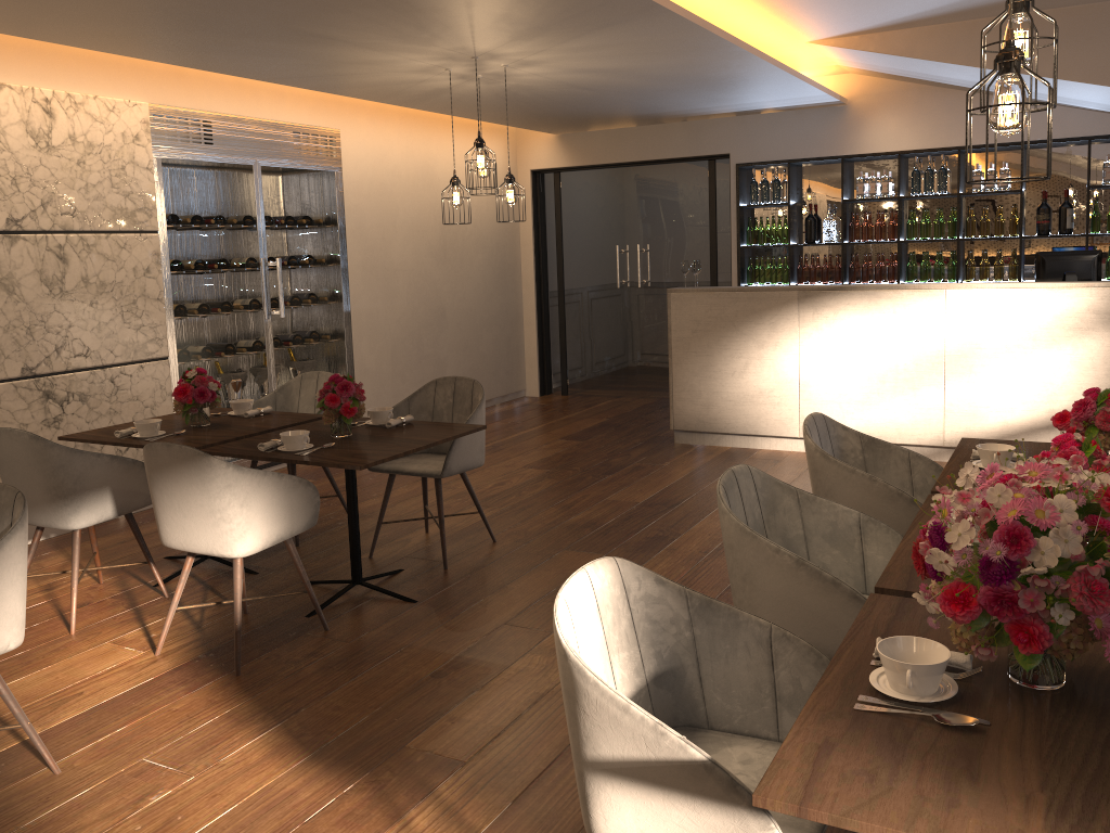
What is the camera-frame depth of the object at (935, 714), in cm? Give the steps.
Edge pixels: (858, 701), (988, 725)
Actual span across the line of sight ≈ 22.5 cm
Span in the image = √((988 − 858)² + (725 − 701)²) = 132 px
Focal length ≈ 960 px
Distance from the camera = focal length × actual span ÷ span in the image = 960 × 22.5 ÷ 132 = 163.6 cm
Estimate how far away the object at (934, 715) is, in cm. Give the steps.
Edge pixels: (853, 706), (989, 724)
Actual span across the line of sight ≈ 22.7 cm
Span in the image = √((989 − 853)² + (724 − 706)²) = 137 px
Distance from the camera = focal length × actual span ÷ span in the image = 960 × 22.7 ÷ 137 = 159.1 cm
